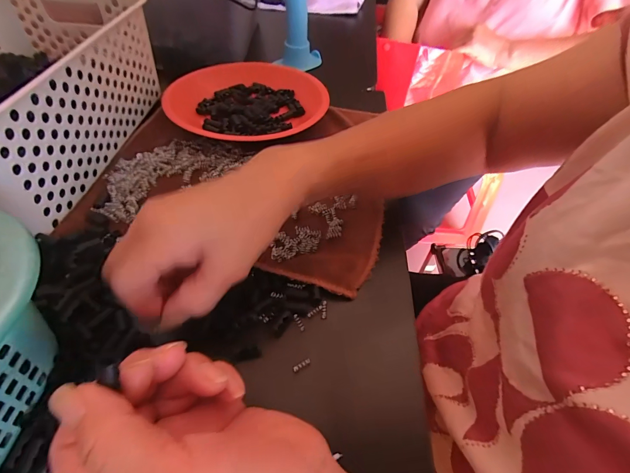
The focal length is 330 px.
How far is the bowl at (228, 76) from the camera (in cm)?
41.7
